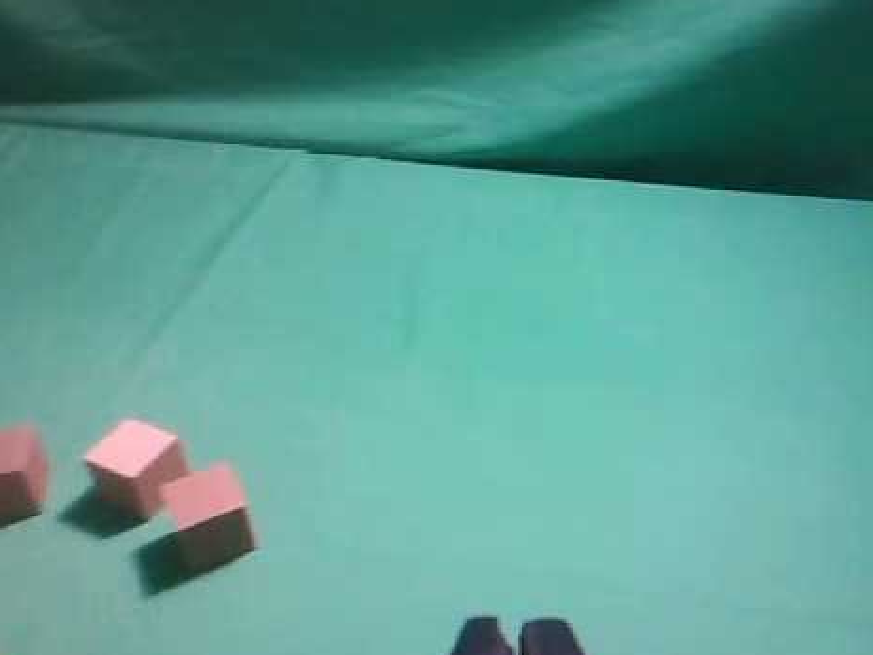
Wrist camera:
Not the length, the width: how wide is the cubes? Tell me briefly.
3.1 centimeters, roughly.
